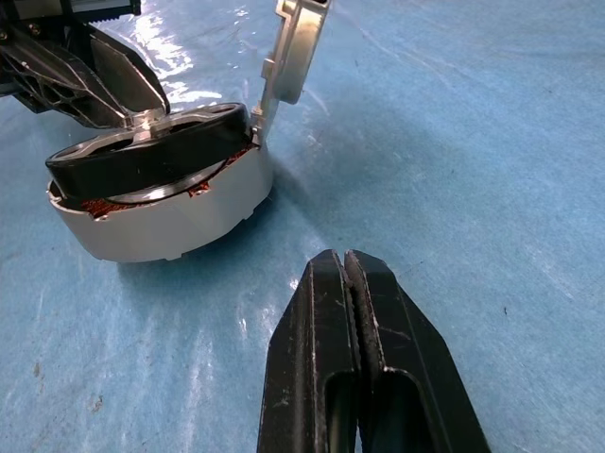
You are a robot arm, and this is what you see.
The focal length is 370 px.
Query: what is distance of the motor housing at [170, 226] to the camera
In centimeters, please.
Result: ~14.2 centimeters
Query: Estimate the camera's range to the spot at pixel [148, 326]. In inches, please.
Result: ~6.6 inches
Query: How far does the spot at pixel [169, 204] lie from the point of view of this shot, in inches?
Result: ~5.4 inches
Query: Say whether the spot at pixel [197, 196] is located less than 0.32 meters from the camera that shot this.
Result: yes
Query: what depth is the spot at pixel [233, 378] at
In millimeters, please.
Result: ~143 millimeters
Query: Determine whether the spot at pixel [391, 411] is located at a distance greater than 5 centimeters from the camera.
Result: yes
